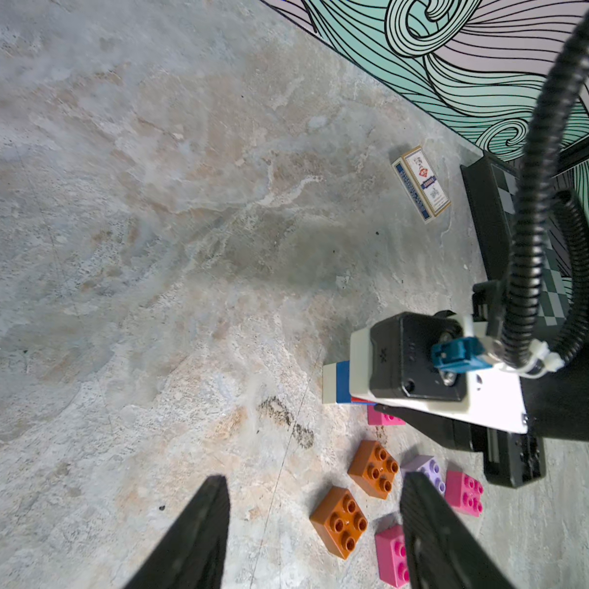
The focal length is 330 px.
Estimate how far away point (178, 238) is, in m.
0.26
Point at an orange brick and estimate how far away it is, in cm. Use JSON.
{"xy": [337, 518], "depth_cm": 24.6}
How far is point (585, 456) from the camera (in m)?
0.58
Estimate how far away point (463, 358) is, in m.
0.13
